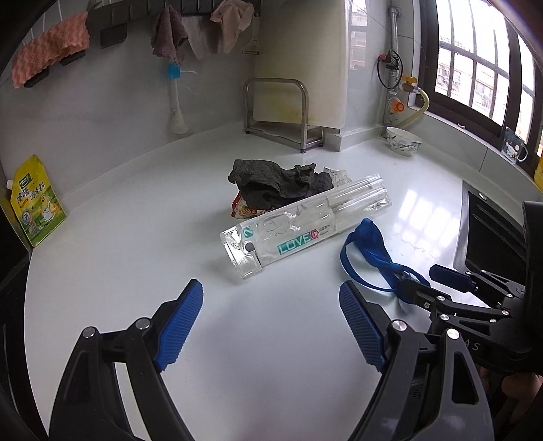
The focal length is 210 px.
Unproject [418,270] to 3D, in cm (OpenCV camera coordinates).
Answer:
(18.6, 5.4, 21.2)

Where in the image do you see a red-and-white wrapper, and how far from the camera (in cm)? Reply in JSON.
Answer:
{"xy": [243, 209], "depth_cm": 26.2}

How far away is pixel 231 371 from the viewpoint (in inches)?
5.56

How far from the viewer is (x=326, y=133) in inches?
18.34

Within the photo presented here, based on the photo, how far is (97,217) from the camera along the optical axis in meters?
0.293

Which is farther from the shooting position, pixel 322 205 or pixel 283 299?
pixel 322 205

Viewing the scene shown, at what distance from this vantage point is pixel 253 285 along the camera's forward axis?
20.7 cm

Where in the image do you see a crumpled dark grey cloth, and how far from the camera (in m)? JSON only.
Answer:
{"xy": [278, 183], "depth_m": 0.243}

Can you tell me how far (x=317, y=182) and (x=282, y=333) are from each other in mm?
188

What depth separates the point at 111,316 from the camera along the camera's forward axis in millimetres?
165

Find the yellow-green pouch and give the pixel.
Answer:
(34, 203)

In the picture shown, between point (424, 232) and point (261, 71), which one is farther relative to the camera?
point (261, 71)

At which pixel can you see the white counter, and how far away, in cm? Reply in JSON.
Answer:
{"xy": [101, 217], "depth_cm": 29.3}

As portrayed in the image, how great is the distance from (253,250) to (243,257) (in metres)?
0.014

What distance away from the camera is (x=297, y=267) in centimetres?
22.4

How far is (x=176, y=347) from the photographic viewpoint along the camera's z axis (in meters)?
0.073

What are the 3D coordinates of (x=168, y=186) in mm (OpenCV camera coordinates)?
(-196, -79, 357)

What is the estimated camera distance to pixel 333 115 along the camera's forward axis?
1.180 feet

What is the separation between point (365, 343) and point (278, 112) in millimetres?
502

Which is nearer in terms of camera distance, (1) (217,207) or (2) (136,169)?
(1) (217,207)

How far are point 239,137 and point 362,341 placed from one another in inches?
22.37
